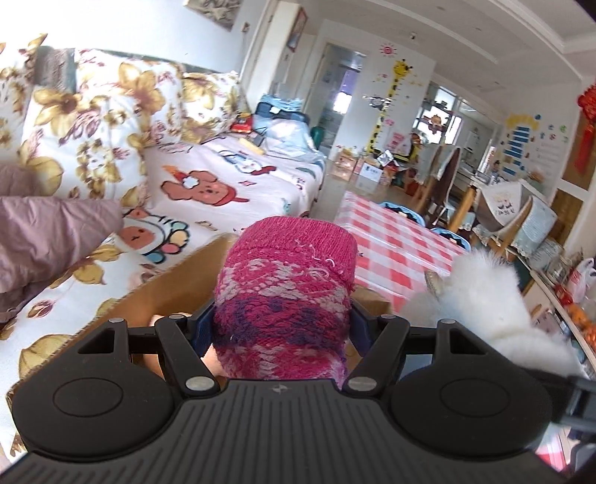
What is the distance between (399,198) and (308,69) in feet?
7.834

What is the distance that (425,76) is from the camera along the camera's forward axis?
11.098 feet

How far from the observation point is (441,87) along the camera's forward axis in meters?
3.817

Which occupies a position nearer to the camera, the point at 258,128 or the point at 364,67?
the point at 258,128

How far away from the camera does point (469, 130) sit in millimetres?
4866

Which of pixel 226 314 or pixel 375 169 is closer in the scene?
pixel 226 314

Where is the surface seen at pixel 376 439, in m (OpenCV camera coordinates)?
(0.019, 0.041, 0.043)

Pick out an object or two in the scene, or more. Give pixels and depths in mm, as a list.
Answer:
- open cardboard box (175, 283): 244 mm
- mauve padded jacket (48, 238): 284 mm
- sofa (238, 179): 1035 mm

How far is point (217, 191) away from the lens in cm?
88.6

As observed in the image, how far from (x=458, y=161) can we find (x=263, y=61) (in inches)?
86.32

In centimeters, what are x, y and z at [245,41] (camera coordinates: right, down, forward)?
(-30.3, -151.2, 172.8)

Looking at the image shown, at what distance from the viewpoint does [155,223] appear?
2.015 feet

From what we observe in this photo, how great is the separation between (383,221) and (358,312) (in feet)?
2.684

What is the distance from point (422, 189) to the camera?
250.7cm

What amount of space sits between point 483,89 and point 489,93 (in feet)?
0.440

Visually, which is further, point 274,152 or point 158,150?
point 274,152

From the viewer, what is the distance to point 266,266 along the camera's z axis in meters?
0.117

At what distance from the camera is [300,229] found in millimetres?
134
